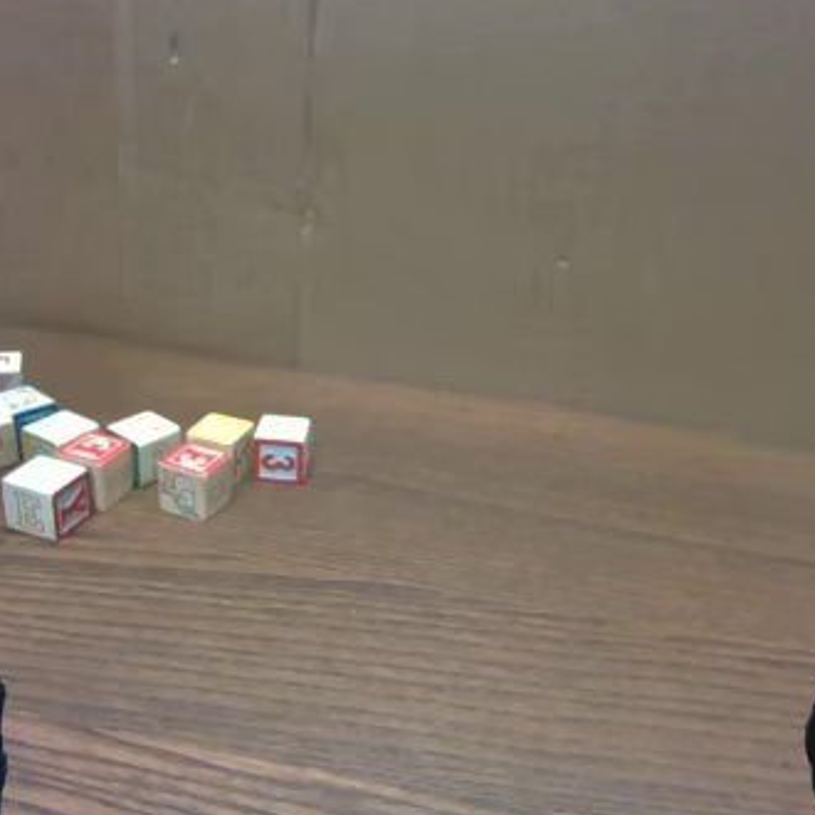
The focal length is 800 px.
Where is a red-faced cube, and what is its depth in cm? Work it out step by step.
Position in the image: (282, 433)
Endpoints: (281, 416), (281, 482)
Span in the image = 482 - 416 = 66 px
True span: about 4.0 cm
Depth = focal length * true span / span in the image = 800 * 4.0 / 66 = 48.5 cm
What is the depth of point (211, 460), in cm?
43.6
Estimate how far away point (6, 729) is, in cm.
30.1
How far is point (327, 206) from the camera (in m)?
0.587
